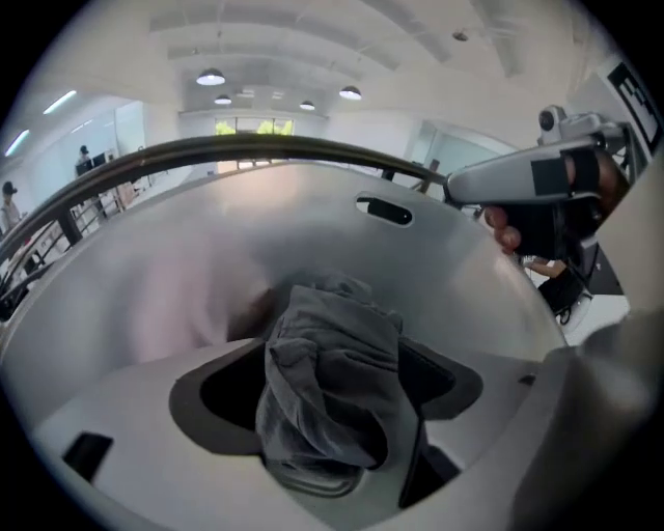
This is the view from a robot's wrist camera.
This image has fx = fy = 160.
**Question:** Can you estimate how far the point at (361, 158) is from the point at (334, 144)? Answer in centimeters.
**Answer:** 13.3

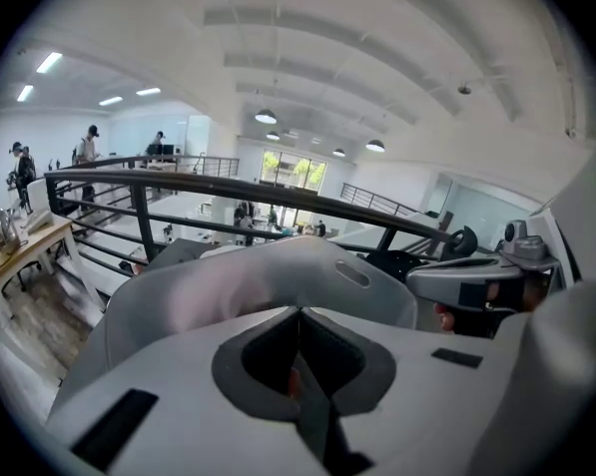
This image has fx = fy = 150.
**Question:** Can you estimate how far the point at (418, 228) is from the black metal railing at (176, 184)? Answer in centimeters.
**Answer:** 133.1

